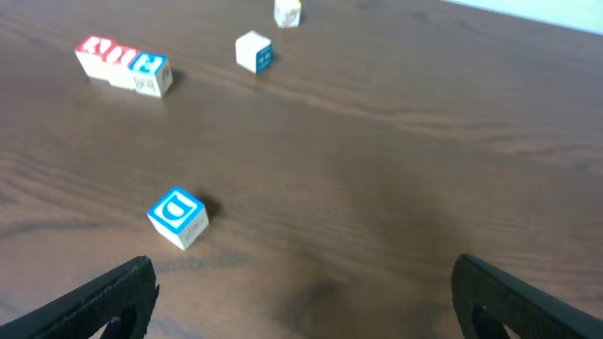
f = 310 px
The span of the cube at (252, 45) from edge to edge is 41 millimetres.
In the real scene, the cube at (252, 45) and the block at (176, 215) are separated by 213 millimetres, point to point.
